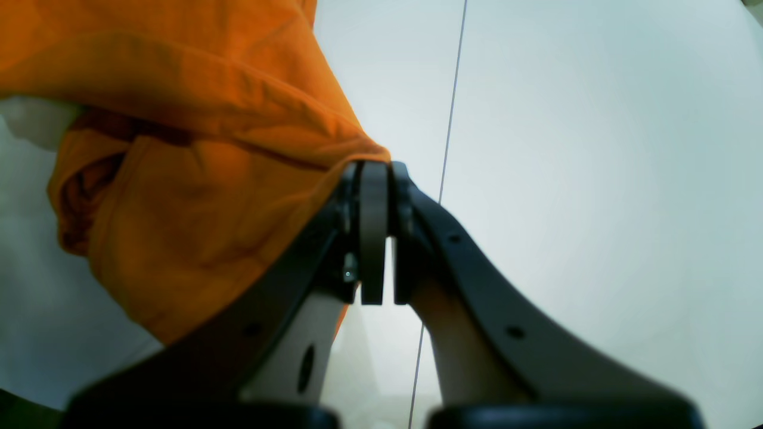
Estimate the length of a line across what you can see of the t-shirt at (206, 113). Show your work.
Real size ≈ 16.4 cm
Edge pixels: (48, 189), (324, 57)
Apparent size = √((324 - 48)² + (189 - 57)²) = 306 px
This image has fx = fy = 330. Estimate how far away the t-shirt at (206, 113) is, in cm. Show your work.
Distance = focal length × real size / apparent size = 330 × 16.4 / 306 = 17.7 cm
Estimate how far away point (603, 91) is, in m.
0.27
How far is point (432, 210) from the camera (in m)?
0.09
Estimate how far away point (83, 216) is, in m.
0.18
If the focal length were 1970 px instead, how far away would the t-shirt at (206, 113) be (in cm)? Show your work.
Distance = focal length × real size / apparent size = 1970 × 16.4 / 306 = 105.6 cm
